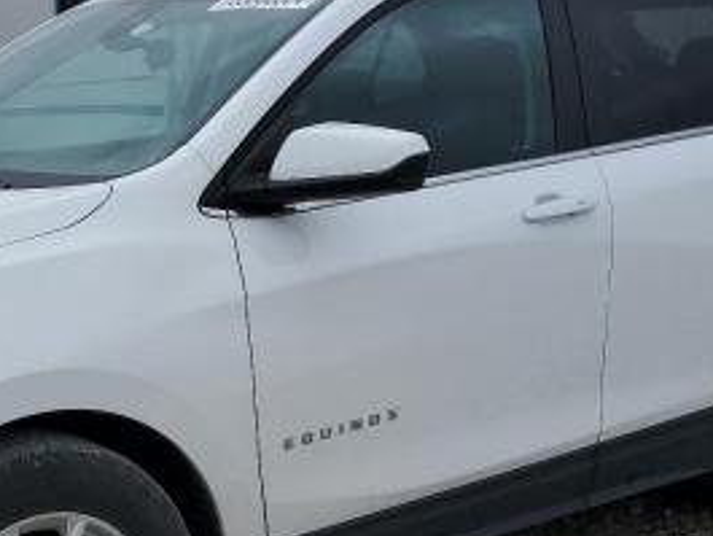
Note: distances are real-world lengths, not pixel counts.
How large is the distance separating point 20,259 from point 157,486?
561 millimetres

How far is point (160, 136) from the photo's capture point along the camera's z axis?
319cm

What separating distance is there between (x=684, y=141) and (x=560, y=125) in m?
0.47

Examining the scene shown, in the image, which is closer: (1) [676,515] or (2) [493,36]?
(2) [493,36]

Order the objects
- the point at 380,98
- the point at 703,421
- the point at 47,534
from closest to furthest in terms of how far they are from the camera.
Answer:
the point at 47,534
the point at 380,98
the point at 703,421

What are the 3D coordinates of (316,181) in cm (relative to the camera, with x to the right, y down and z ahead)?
(-9, -19, 305)

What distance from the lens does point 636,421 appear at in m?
3.97

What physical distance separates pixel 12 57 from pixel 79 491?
1798mm

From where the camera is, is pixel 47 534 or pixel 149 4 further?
pixel 149 4

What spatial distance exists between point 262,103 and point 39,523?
1099mm

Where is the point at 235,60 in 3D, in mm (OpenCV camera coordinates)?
(-292, -494, 3367)

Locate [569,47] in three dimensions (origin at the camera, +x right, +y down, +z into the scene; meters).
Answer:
(0.56, -0.59, 3.93)

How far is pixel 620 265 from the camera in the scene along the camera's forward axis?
3.83 metres

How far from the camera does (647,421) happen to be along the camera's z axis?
400cm

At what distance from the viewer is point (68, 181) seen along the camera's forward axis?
3.07m

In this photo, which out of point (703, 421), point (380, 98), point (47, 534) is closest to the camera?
point (47, 534)

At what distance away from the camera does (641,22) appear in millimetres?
4158

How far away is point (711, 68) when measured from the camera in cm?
432

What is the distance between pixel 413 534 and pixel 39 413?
1146 millimetres

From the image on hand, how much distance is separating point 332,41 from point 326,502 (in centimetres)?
109

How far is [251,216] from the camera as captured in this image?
310cm

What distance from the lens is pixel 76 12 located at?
423cm
